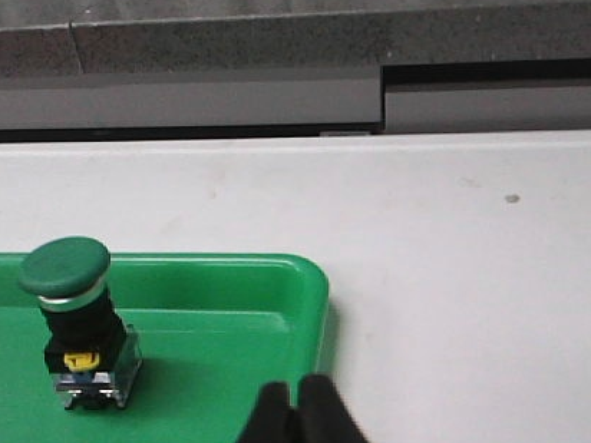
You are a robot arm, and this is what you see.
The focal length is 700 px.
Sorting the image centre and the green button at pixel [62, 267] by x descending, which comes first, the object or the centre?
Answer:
the centre
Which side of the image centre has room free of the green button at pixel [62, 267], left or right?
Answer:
right
